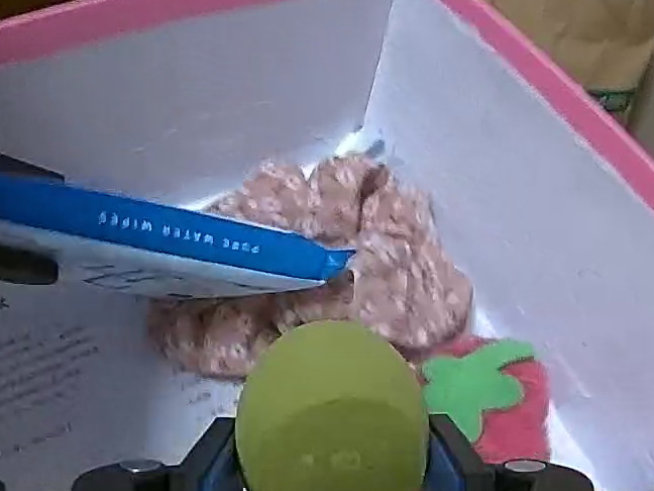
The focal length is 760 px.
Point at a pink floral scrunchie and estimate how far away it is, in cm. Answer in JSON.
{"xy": [390, 246], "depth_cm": 25.2}
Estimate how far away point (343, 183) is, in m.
0.271
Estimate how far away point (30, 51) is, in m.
0.207
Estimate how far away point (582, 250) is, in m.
0.230
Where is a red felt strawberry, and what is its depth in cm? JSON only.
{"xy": [502, 393], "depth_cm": 22.9}
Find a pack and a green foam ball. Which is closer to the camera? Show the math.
Pack: pixel (178, 246), depth ≈ 18.5 cm
Green foam ball: pixel (330, 446), depth ≈ 12.7 cm
Compare the depths: 12.7 < 18.5
Closer: green foam ball
